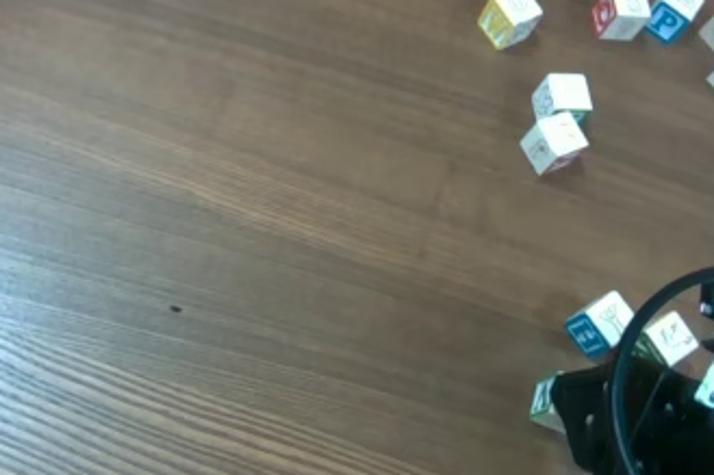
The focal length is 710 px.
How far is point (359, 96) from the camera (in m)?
0.512
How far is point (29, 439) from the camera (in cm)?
40.8
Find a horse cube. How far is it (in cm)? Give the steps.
Location: (619, 9)
Edges: (593, 13), (649, 13)
Size in pixels = 649 − 593 = 56 px
Physical size ≈ 4.2 cm
Depth = focal length × physical size / size in pixels = 710 × 4.2 / 56 = 53.2 cm
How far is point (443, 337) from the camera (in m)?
0.472
